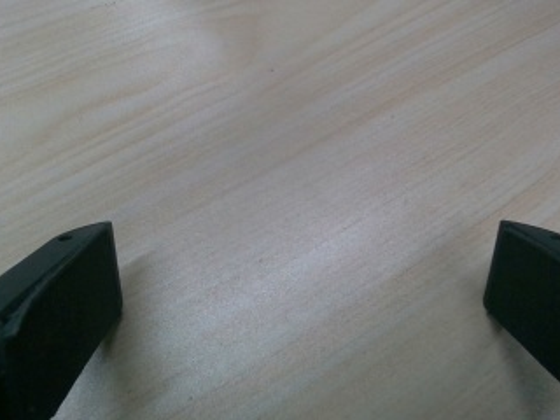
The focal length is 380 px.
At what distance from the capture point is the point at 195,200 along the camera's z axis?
0.116m

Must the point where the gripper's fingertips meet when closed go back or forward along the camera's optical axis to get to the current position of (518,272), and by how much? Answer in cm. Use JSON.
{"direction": "back", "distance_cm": 3.2}

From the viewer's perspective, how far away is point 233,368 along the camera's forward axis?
99 mm

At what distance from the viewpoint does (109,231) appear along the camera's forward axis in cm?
8.0

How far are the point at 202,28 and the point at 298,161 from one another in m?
0.071

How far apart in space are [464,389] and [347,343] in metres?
0.032

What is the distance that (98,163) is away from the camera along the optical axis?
0.394ft

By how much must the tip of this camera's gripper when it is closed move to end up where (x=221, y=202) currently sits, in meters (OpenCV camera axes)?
(-0.023, -0.010, 0.003)

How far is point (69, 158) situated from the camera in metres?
0.120

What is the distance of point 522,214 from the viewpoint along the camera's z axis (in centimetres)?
12.1

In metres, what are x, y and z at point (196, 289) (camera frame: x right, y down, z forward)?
(-0.024, 0.023, 0.107)

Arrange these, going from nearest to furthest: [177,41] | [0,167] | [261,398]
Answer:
[261,398] < [0,167] < [177,41]

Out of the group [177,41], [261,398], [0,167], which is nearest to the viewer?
[261,398]

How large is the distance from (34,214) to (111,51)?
69 mm

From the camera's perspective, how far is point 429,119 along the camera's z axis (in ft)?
0.438

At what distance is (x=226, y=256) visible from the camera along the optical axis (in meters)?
0.111

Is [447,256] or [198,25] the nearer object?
[447,256]

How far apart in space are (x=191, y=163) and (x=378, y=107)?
68 millimetres

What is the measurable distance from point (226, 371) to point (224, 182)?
0.055m

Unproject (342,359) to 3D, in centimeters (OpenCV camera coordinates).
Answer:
(1.6, 4.0, 10.2)

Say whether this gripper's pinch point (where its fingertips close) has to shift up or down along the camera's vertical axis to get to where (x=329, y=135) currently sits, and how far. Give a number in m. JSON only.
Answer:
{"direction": "up", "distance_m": 0.033}

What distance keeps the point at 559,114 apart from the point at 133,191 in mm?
149

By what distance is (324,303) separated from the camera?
10.7 centimetres

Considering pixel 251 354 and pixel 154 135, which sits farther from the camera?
pixel 154 135

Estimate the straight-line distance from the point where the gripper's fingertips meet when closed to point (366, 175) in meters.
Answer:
0.031

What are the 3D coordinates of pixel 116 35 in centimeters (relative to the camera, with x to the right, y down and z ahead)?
(-6.4, -6.8, 14.5)
